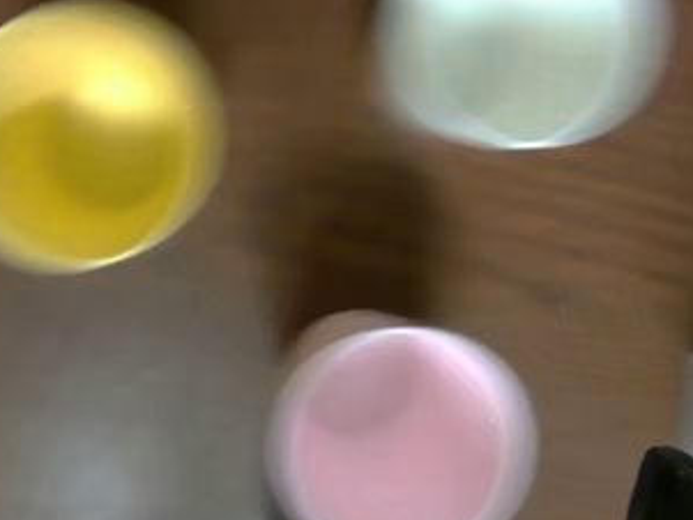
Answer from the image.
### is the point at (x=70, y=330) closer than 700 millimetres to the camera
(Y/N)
Y

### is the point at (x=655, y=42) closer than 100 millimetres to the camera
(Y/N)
N

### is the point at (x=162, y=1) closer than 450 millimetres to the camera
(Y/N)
Y

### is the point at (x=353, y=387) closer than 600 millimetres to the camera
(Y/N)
Y

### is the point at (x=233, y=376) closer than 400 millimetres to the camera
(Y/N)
Y

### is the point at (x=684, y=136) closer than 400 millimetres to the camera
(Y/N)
Y

